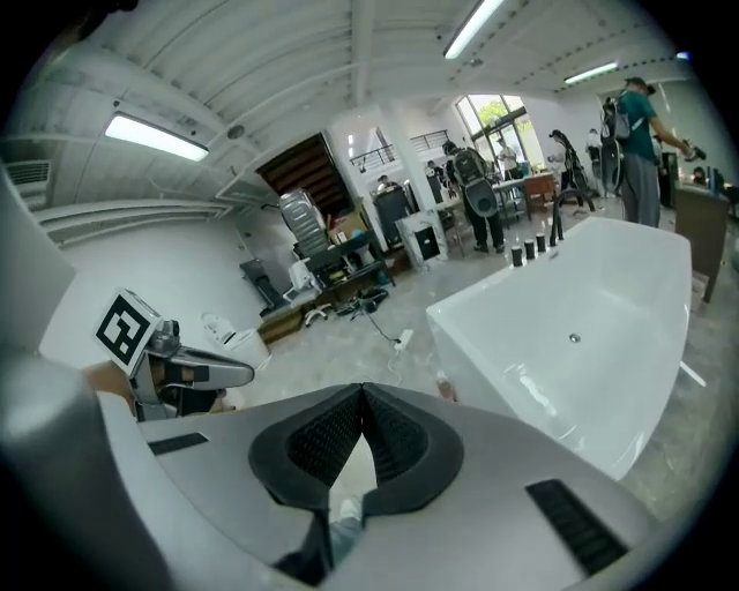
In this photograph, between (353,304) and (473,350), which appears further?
(353,304)

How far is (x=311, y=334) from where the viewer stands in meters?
2.32

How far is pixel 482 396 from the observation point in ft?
1.35

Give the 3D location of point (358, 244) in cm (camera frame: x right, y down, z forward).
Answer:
(-10.9, -68.2, 226.0)

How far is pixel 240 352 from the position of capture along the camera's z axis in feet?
6.37

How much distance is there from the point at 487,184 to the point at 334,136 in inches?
93.65

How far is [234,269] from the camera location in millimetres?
2964

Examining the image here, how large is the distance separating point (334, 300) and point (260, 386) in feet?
5.13

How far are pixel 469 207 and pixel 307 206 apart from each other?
2448 millimetres

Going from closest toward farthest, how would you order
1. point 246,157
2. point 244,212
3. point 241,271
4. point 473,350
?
point 473,350 < point 246,157 < point 241,271 < point 244,212

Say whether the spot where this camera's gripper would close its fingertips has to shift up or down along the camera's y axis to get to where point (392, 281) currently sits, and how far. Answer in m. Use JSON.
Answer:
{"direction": "up", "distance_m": 0.266}

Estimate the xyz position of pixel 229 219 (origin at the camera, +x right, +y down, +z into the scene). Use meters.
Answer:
(-3.095, -1.711, 3.171)

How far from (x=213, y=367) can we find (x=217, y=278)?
11.006ft

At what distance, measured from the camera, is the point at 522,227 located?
233.3 cm

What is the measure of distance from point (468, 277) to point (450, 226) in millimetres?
1552

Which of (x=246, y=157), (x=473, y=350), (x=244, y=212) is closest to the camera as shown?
(x=473, y=350)

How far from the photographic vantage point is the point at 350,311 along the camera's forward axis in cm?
234.5

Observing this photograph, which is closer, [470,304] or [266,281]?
[470,304]

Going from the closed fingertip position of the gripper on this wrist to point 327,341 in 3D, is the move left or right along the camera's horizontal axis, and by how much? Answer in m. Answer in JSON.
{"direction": "left", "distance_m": 0.452}

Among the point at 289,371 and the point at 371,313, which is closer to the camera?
the point at 289,371

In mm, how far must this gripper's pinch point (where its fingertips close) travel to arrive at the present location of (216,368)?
171

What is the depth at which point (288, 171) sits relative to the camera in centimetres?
277.8

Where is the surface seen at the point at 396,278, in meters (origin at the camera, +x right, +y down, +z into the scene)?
(0.476, -0.270, 2.756)

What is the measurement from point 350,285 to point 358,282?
0.453 feet

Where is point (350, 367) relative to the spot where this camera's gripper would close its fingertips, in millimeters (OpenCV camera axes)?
(-132, 563, 1327)

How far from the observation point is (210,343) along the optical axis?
6.107 ft

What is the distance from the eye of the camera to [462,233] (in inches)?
100.82
